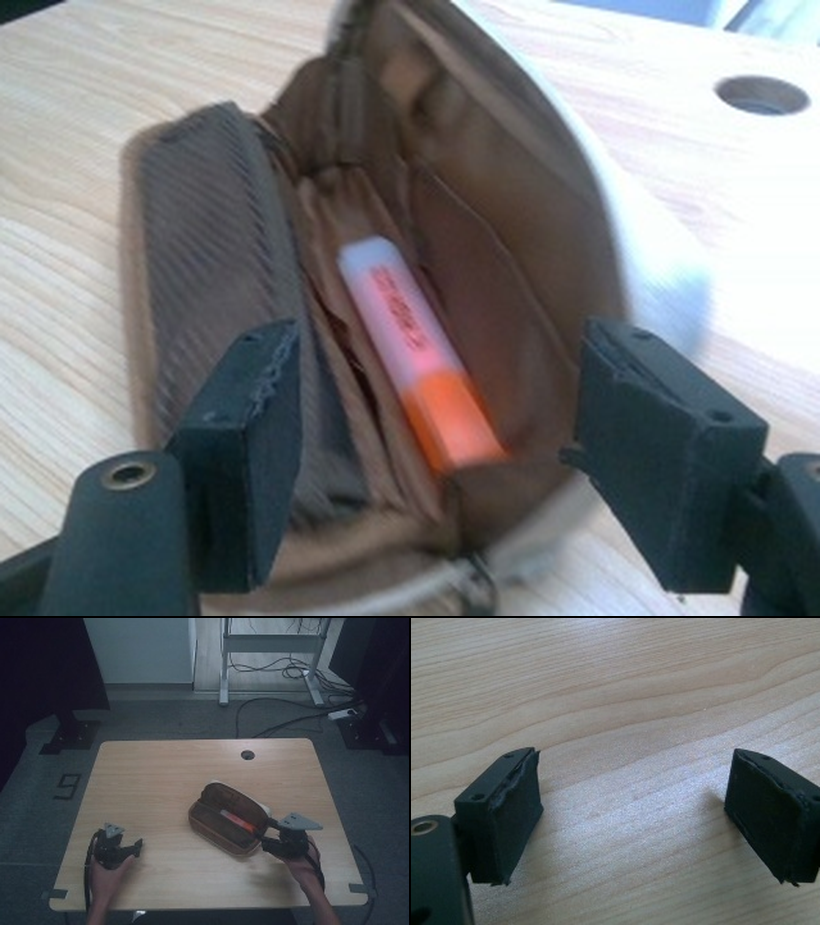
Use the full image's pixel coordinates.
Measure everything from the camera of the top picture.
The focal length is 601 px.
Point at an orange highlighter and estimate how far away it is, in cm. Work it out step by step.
Position in the image: (422, 369)
Endpoints: (387, 369), (446, 339)
Apparent size = √((446 - 387)² + (369 - 339)²) = 66 px
Real size ≈ 2.3 cm
Distance from the camera = focal length × real size / apparent size = 601 × 2.3 / 66 = 20.9 cm
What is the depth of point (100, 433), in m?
0.21
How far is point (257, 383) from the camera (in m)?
0.08
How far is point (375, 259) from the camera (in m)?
0.24
